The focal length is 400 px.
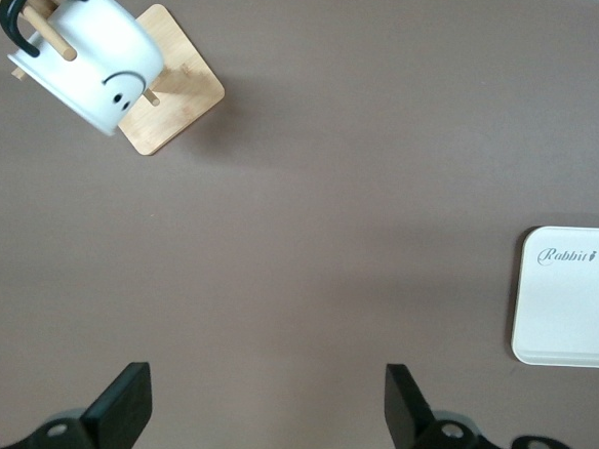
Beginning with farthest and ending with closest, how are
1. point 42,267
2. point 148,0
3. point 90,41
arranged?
point 42,267, point 148,0, point 90,41

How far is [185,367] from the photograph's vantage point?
25.27 inches

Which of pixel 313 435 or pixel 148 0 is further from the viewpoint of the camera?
pixel 313 435

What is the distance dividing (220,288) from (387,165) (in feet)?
1.05

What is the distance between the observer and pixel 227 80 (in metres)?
0.59

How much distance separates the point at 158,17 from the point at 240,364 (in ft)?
1.78

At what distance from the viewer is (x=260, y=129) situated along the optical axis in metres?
0.60

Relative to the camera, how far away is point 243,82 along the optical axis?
1.943 feet

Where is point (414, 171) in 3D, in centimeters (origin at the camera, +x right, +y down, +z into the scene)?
(17.4, -7.9, 60.4)

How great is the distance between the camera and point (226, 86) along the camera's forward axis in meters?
0.59

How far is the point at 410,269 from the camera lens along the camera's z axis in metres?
0.62

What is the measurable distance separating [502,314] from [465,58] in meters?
0.39

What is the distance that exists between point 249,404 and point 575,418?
535mm

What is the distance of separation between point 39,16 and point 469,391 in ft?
2.36

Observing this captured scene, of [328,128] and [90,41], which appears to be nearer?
[90,41]

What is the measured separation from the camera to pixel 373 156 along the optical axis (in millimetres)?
602

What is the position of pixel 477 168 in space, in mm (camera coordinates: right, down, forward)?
(268, -84, 602)

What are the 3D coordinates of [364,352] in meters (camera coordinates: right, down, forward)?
(0.105, 0.206, 0.635)

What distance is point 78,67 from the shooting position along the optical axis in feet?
0.99

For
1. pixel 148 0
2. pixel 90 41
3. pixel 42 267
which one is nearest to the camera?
pixel 90 41

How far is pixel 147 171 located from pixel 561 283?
0.66 meters

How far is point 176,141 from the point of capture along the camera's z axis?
23.73 inches

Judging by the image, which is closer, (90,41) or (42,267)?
(90,41)
